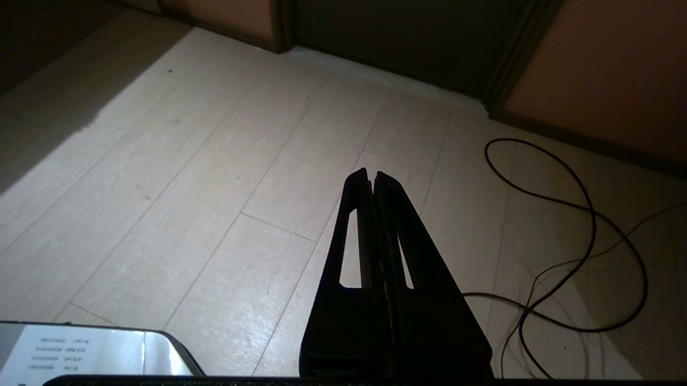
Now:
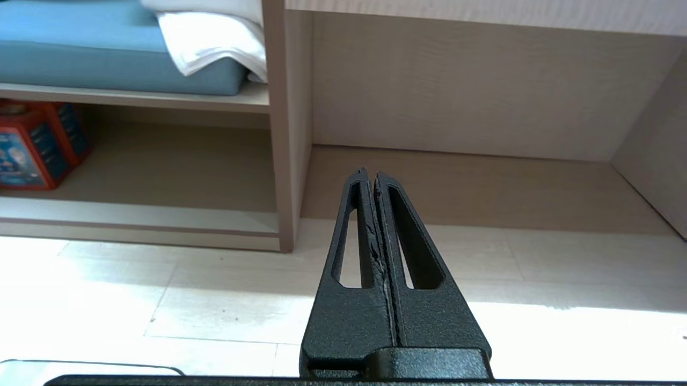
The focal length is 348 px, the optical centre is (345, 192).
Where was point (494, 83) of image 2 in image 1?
out of view
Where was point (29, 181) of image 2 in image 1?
out of view
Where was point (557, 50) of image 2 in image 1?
out of view
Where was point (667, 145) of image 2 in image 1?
out of view
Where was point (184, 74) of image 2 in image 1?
out of view
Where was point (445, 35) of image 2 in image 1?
out of view
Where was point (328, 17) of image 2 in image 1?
out of view
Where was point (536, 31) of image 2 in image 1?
out of view
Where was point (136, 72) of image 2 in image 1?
out of view
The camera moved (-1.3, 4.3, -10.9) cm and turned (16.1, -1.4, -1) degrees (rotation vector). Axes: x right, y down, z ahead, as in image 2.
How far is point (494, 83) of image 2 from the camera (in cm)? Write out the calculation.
In image 1: out of view, so can't triangulate
Estimated depth ≈ 113.3 cm
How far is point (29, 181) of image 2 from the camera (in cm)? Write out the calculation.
In image 1: out of view, so can't triangulate
Estimated depth ≈ 90.8 cm
